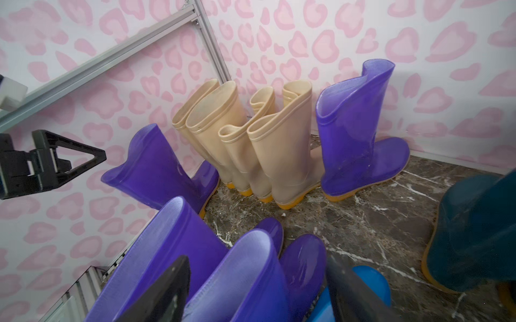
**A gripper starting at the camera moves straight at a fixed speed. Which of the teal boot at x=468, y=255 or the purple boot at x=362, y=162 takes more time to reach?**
the purple boot

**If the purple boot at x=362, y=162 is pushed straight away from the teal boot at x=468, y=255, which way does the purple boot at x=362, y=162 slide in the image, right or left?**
left

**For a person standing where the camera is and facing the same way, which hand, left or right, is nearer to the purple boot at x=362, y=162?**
right

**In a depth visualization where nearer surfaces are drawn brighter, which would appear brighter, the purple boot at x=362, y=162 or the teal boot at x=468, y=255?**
the teal boot

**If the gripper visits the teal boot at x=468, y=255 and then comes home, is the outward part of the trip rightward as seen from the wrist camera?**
yes

